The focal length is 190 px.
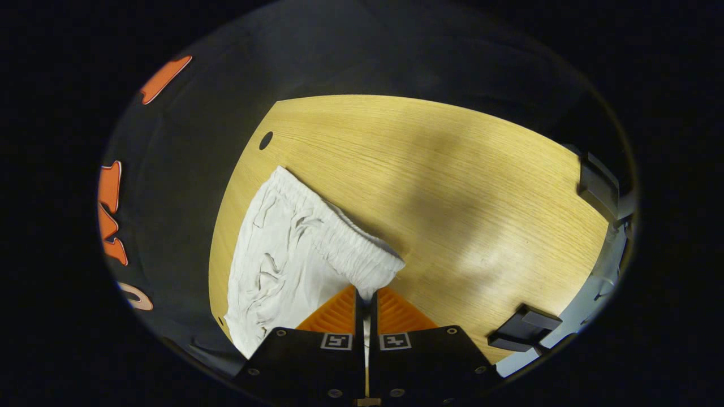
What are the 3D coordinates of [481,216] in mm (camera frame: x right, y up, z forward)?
(112, -9, 146)

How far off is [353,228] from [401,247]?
0.05m

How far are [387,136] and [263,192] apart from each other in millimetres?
232

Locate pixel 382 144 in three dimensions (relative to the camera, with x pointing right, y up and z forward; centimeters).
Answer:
(2.5, 9.2, 21.7)

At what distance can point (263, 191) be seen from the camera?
0.944 ft

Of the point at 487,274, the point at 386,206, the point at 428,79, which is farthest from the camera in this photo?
the point at 428,79

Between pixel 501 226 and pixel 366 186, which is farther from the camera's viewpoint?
pixel 366 186

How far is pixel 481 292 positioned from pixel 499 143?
0.585 ft

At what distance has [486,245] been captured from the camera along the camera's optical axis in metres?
0.14

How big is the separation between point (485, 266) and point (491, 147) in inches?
5.59

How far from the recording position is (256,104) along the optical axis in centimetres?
38.5

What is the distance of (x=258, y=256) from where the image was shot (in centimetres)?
27.5

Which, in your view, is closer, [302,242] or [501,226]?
[501,226]

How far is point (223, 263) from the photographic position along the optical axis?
0.37 metres

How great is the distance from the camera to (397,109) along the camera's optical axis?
0.722 ft

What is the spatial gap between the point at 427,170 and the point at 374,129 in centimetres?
10.6

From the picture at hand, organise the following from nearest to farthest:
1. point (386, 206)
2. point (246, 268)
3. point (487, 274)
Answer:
point (487, 274) < point (386, 206) < point (246, 268)

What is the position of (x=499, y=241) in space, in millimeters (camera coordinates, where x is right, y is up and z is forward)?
(127, -36, 132)

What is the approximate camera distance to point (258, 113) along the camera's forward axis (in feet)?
1.34

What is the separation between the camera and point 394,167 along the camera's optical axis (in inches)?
7.95

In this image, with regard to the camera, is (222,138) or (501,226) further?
(222,138)

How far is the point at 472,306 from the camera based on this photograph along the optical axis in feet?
0.42

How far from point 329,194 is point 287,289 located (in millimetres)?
167
